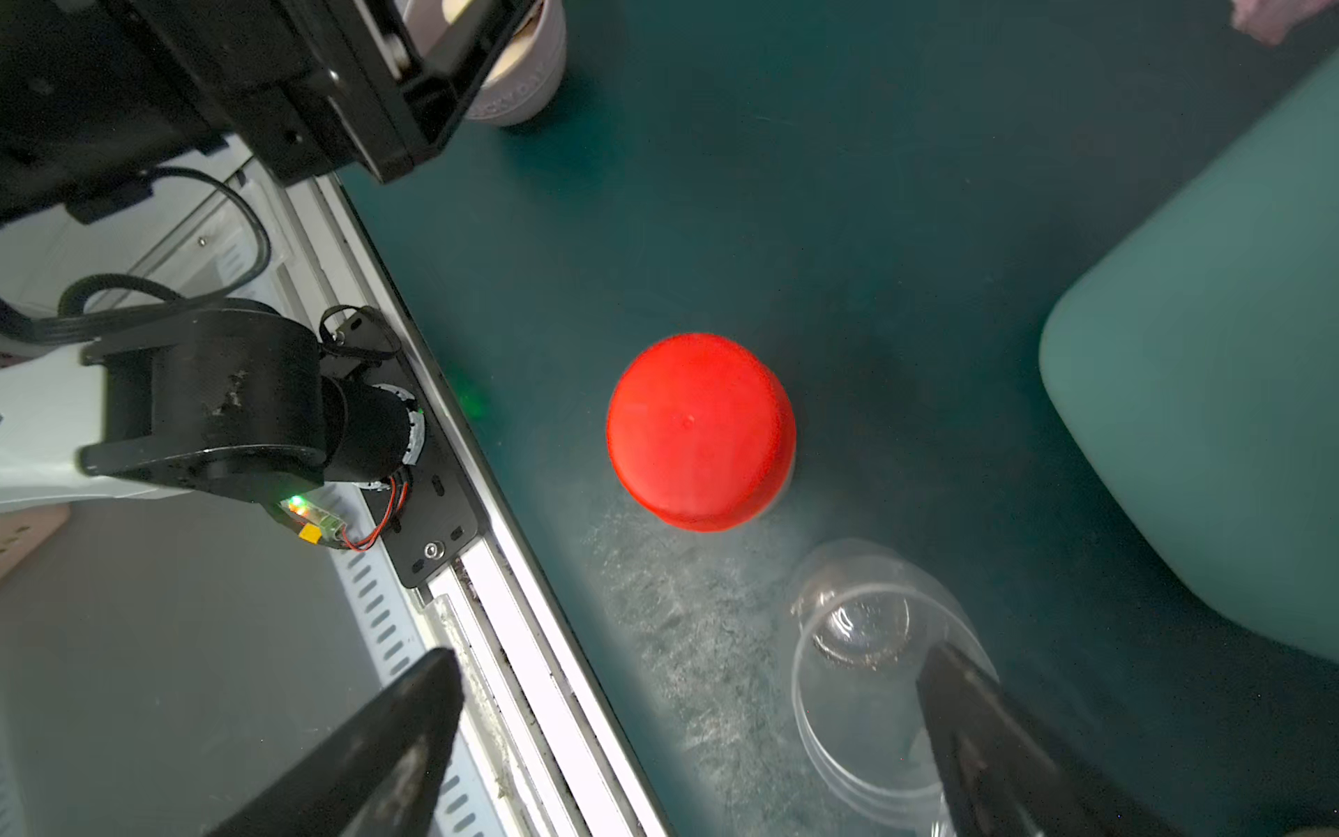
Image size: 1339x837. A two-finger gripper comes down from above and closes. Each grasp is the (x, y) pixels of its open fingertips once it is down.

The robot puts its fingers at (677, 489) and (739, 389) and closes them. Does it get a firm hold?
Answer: No

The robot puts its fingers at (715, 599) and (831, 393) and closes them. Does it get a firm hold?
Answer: No

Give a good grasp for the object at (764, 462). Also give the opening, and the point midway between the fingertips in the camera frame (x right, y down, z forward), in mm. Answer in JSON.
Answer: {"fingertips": [[651, 531], [766, 346]], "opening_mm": 87, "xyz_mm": [10, 12, 198]}

